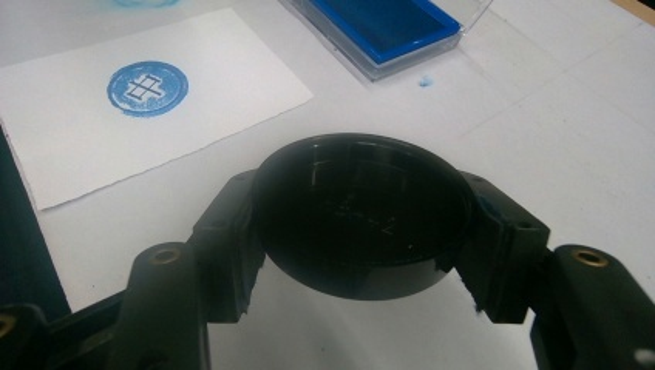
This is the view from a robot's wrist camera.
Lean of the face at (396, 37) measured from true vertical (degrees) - 89 degrees
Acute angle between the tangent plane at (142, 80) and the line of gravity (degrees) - 90 degrees
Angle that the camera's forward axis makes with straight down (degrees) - 33 degrees
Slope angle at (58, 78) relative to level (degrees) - 0 degrees
